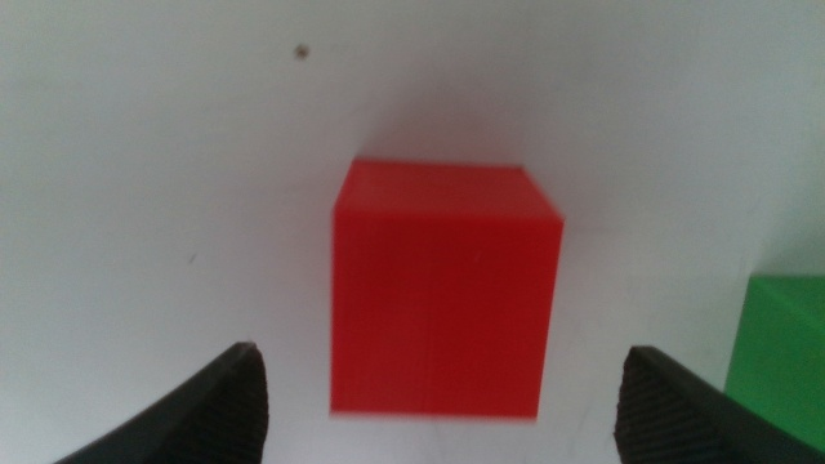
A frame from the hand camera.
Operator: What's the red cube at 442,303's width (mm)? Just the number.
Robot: 52
